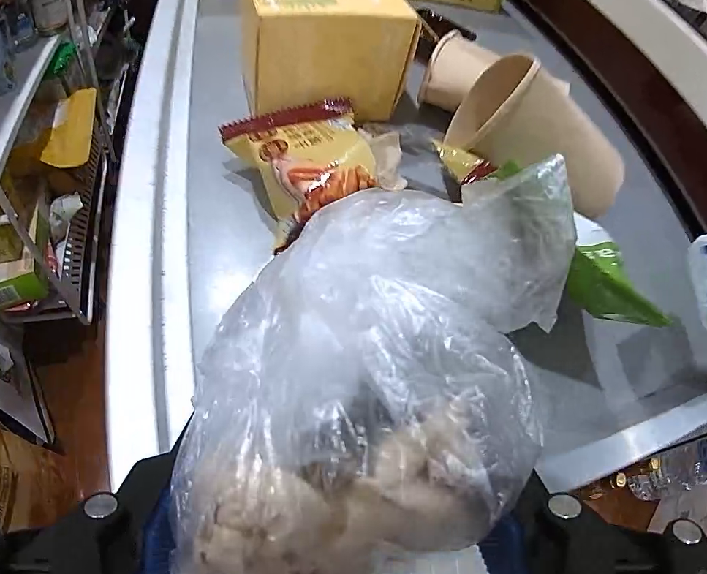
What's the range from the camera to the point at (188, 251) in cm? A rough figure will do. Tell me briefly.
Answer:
From the viewpoint of this photo, the point at (188, 251) is 20 centimetres away.
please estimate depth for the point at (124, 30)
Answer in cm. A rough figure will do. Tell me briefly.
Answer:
Seen from the camera, the point at (124, 30) lies at a depth of 108 centimetres.
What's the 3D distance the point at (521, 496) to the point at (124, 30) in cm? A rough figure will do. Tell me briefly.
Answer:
Measured point to point, the point at (521, 496) and the point at (124, 30) are 149 centimetres apart.
